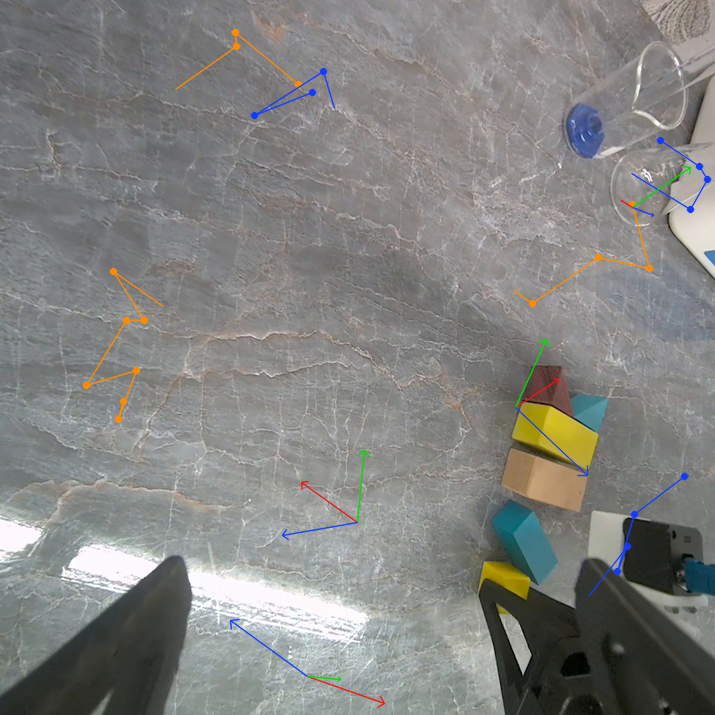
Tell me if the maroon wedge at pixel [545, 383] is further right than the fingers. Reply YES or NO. YES
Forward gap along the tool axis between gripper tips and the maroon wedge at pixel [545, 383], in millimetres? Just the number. 208
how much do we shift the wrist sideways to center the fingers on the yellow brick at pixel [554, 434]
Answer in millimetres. right 133
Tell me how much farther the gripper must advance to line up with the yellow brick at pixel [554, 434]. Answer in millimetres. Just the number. 182
